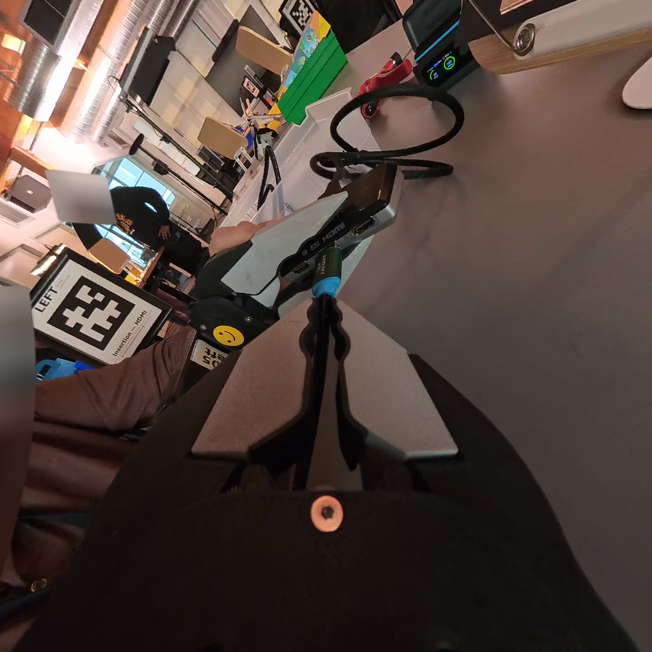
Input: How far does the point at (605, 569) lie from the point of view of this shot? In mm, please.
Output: 103
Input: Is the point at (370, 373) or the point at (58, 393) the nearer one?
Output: point at (370, 373)
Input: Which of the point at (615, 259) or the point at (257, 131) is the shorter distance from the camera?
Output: point at (615, 259)
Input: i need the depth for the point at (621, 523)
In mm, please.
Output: 106
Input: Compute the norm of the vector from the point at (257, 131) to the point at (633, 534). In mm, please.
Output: 1655
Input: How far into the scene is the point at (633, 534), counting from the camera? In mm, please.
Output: 103
